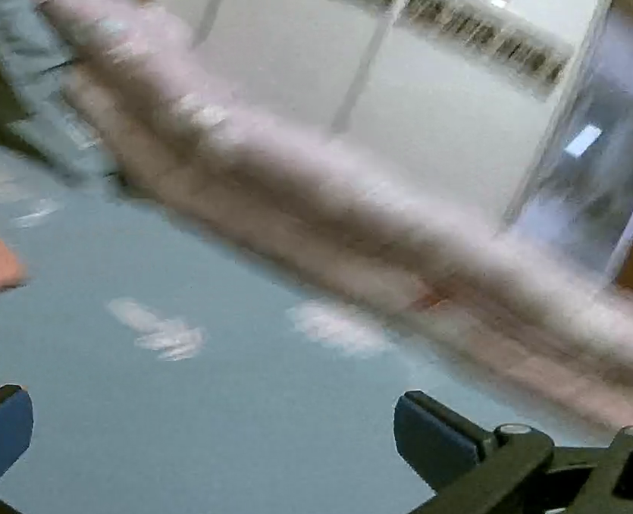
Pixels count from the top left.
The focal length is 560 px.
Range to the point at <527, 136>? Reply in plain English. I'd say 7.4 feet.
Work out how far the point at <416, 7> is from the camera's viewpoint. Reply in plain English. The camera is 7.3 feet from the point at <416, 7>.
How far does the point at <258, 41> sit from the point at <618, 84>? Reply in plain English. Best guess: 7.5 feet.
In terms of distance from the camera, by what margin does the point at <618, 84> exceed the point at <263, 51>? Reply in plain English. 2.2 feet.
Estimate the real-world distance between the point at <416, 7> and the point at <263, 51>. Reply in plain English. I get 2.3 feet.
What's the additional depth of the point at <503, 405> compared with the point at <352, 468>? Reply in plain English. I'd say 0.9 feet.
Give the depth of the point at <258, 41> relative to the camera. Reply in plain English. The depth is 7.9 feet.
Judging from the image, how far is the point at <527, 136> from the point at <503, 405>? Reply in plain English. Just about 5.8 feet.
